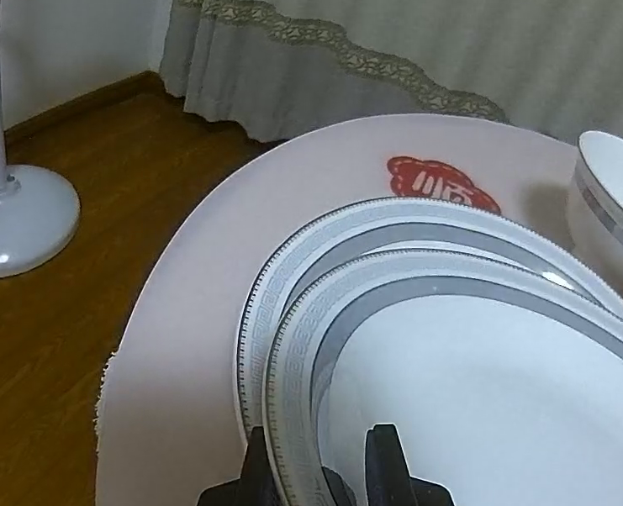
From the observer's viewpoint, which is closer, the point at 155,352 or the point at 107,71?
the point at 155,352

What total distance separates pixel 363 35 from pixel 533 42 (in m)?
0.402

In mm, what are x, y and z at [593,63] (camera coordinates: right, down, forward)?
(589, -412, 961)

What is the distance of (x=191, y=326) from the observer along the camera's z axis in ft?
0.659

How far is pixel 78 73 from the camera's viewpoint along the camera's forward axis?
1352mm

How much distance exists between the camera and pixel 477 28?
106.3 centimetres

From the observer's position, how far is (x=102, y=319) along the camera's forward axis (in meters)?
1.000

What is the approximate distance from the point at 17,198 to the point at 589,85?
1.282 m

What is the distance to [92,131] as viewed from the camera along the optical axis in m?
1.408

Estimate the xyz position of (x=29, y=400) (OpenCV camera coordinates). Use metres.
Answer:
(-0.508, 0.255, 0.834)

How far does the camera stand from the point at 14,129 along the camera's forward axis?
1.256 meters

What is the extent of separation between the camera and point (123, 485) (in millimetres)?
149

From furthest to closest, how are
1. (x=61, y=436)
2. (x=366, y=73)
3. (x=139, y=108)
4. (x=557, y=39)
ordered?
(x=139, y=108) > (x=366, y=73) > (x=557, y=39) > (x=61, y=436)

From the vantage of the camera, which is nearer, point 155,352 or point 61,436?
point 155,352

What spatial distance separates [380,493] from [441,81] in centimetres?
121.0

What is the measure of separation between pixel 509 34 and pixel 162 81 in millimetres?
1091

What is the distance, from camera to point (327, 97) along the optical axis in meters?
1.341

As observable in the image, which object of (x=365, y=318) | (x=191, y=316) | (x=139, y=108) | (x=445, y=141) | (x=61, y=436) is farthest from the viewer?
(x=139, y=108)

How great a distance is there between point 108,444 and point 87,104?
1.487 m

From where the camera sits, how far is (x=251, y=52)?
4.444 ft

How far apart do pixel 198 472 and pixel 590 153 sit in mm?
308

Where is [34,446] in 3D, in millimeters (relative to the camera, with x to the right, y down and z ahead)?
(-478, 322, 779)

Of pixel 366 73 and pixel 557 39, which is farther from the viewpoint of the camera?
pixel 366 73
